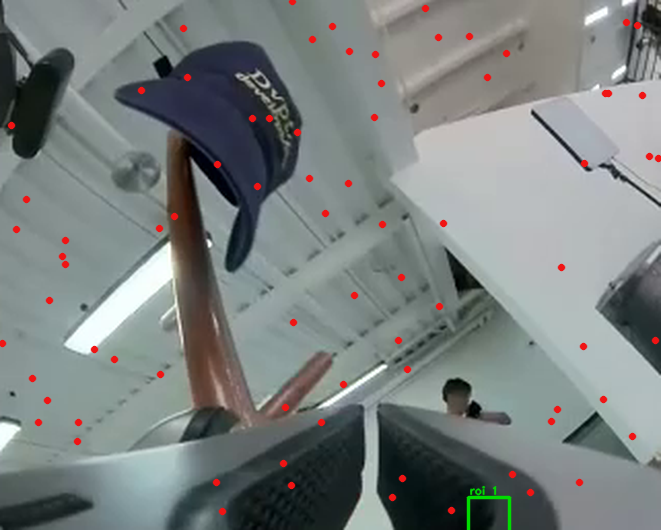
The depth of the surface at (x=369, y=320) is 3.93 m.
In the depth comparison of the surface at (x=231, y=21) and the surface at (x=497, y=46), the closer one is the surface at (x=231, y=21).
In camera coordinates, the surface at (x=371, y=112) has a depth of 1.59 m.
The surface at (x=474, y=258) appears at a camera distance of 1.59 m.
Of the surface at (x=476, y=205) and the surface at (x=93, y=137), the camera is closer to the surface at (x=93, y=137).
